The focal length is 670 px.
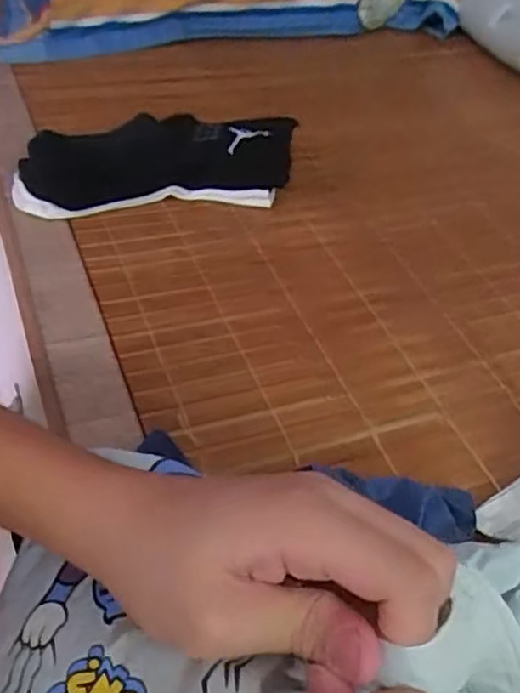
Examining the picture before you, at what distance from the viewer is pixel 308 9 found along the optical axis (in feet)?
3.208

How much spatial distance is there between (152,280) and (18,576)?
0.988ft

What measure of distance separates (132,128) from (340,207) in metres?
0.221

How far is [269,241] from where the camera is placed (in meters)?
0.630

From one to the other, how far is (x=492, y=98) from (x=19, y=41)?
618 mm

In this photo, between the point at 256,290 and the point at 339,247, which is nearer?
the point at 256,290

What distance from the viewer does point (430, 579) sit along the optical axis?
212 mm

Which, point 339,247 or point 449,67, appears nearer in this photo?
point 339,247

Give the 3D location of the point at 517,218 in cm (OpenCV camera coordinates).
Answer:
(27.2, -13.5, 73.6)

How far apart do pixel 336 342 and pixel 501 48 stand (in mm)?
630

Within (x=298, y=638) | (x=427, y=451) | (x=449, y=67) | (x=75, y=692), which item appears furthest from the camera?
(x=449, y=67)

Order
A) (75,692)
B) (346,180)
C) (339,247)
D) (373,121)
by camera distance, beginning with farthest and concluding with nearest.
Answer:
(373,121) → (346,180) → (339,247) → (75,692)

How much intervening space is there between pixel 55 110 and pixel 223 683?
0.674 metres

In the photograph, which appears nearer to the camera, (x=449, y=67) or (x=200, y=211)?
(x=200, y=211)

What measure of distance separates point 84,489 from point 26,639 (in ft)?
0.283

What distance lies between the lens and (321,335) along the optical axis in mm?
554

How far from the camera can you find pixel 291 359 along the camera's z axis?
20.71 inches

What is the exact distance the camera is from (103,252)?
0.578 meters

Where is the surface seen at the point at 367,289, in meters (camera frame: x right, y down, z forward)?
(0.095, -0.050, 0.605)

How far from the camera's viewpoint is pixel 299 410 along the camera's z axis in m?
0.489

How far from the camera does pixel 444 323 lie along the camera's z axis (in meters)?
0.590

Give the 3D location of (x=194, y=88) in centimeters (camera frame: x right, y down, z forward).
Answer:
(-8.2, -31.5, 82.9)

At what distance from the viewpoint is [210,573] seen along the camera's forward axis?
8.75 inches
